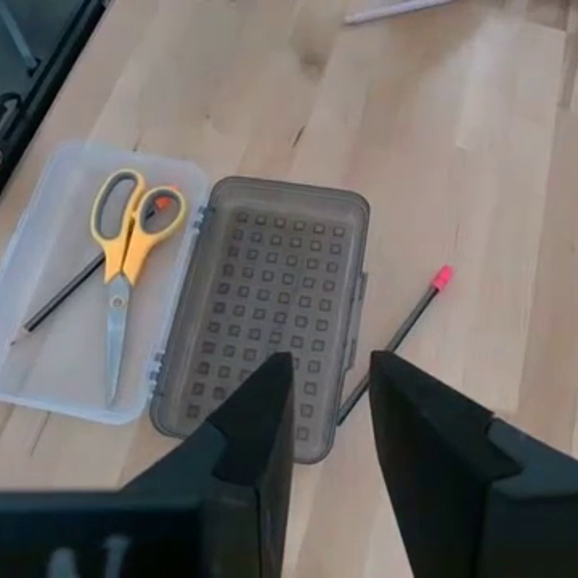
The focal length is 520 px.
Should I advise someone starting from the scissors to search to the left in the image for the lid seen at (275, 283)?
=> no
If a divider is placed between the scissors and the lid, on which side of it in the image does the scissors end up, right or left?
=> left
